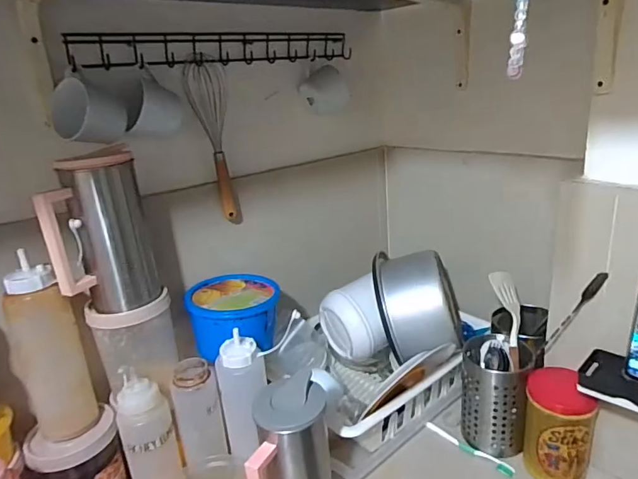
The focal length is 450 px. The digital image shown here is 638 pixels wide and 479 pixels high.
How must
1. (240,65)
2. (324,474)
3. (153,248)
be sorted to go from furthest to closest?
(240,65)
(153,248)
(324,474)

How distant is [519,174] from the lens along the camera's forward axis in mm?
910

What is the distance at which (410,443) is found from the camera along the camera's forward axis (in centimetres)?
81.4

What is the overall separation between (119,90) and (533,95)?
2.381ft

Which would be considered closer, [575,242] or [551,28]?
[575,242]

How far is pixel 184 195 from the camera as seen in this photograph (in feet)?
2.710

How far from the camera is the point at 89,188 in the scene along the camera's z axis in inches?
25.30

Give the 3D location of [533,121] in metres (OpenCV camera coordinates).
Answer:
(0.417, -0.227, 0.860)

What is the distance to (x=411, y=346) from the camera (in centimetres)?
81.9

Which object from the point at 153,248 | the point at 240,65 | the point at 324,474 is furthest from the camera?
the point at 240,65

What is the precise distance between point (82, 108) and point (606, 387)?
839 mm

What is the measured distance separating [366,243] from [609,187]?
1.987 ft

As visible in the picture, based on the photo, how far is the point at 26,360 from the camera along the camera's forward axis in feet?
2.168

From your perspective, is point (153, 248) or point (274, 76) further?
point (274, 76)

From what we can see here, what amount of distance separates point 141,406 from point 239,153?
0.461 m

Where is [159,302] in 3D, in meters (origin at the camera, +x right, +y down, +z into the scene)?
(-0.251, 0.099, 0.729)

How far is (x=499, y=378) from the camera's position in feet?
2.426

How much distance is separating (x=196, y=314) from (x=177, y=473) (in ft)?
0.810

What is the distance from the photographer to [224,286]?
858mm

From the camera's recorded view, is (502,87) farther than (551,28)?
Yes

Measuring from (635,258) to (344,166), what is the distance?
2.055 feet

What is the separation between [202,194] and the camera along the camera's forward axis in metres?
0.859

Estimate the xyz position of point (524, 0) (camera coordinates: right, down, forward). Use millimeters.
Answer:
(118, -137, 255)
